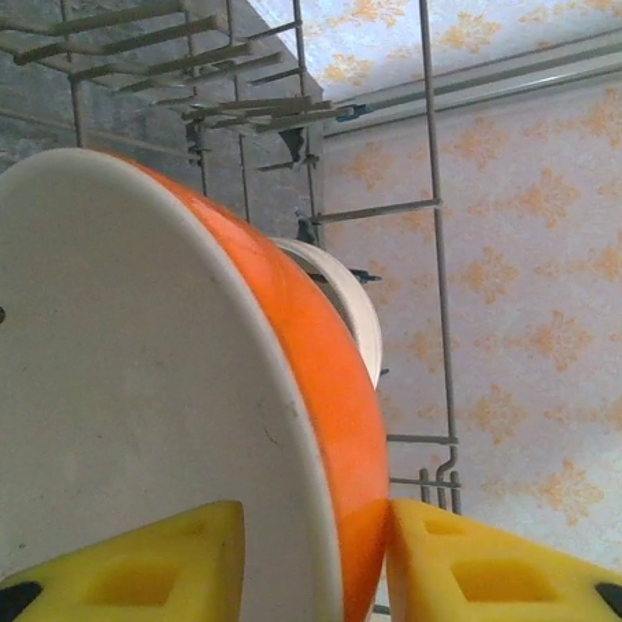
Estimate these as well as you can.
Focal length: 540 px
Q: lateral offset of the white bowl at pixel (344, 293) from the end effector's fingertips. My estimate is 1.3 cm right.
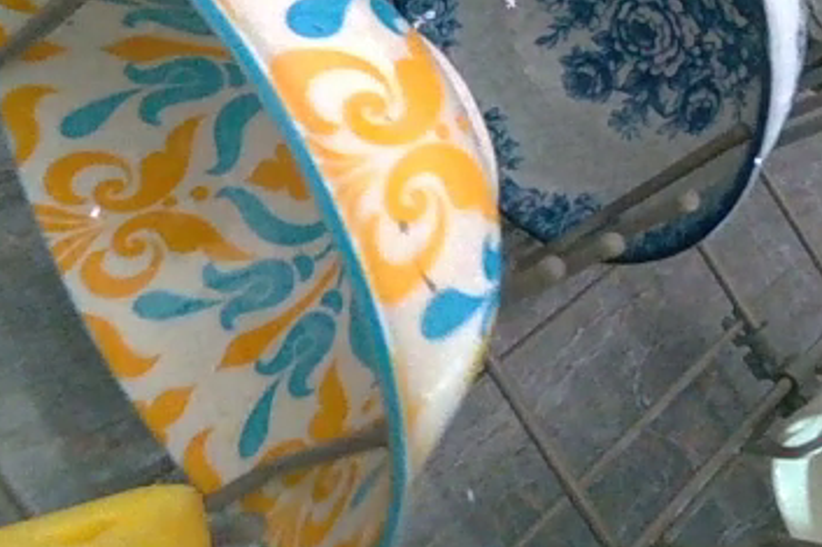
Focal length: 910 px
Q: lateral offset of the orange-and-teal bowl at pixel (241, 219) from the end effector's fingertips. My estimate is 6.5 cm left.
